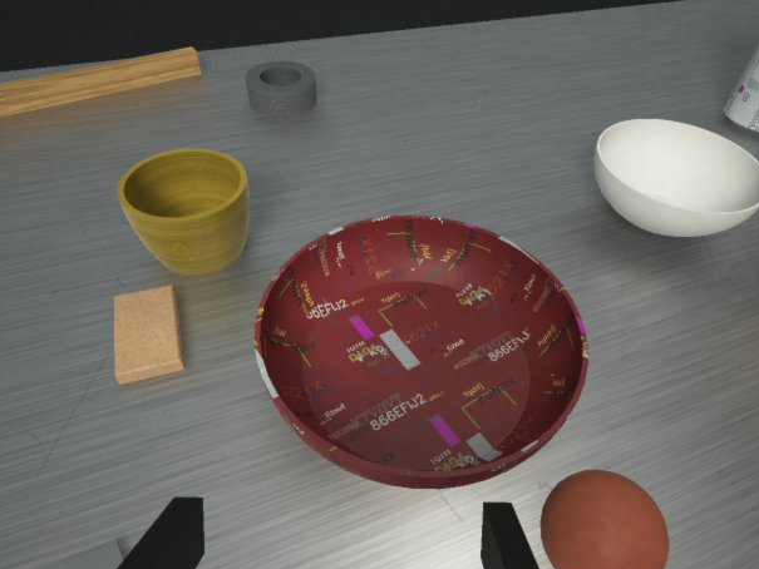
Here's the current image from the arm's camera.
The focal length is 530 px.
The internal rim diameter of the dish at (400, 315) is 0.14 m.
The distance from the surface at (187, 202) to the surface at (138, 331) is 0.09 m.
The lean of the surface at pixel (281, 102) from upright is 0°.
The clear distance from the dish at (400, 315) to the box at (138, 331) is 0.04 m.
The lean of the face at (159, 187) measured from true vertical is 7°.
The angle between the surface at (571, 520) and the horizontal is 49°.
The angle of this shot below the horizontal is 46°.
